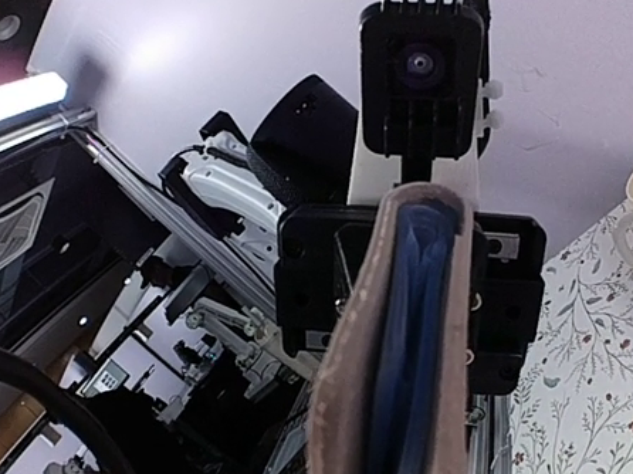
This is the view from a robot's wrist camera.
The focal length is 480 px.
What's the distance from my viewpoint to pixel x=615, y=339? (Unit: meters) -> 0.398
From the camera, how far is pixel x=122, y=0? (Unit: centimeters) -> 72.5
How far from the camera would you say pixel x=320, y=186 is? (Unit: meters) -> 0.245
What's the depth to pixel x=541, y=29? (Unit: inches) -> 22.3
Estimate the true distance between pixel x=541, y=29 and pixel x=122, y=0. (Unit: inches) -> 26.2
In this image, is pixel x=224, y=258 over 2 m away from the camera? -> Nope.
